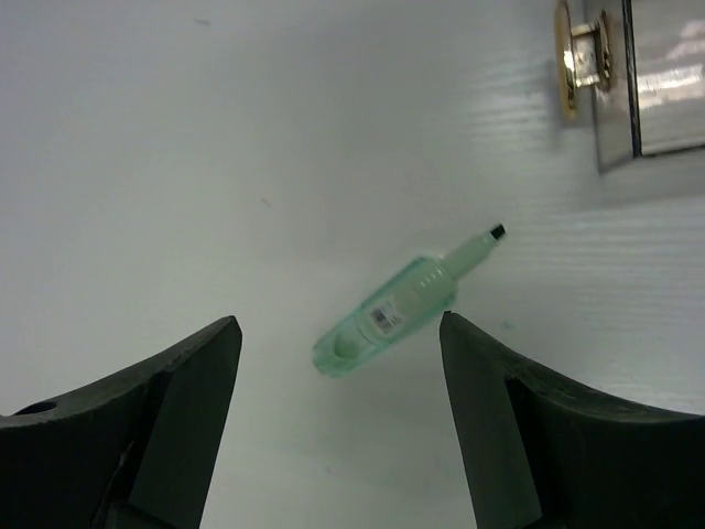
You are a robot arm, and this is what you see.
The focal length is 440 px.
**Question:** distance from fingertips to the pale green highlighter seen at (x=422, y=291)? Use a full sentence.
**Answer:** Measured from the fingertips, the pale green highlighter seen at (x=422, y=291) is 68 mm away.

**Question:** Does the end effector need a leftward or rightward shift to align with the black cap seen at (x=498, y=231)? Use a full sentence.
**Answer:** To bring the tool in line with the black cap seen at (x=498, y=231), nudge it right.

**Question:** How far forward of the tool tip is the black cap seen at (x=498, y=231), along the tool axis? Use a full sentence.
**Answer:** The gripper's remaining advance to be level with the black cap seen at (x=498, y=231) is 56 mm.

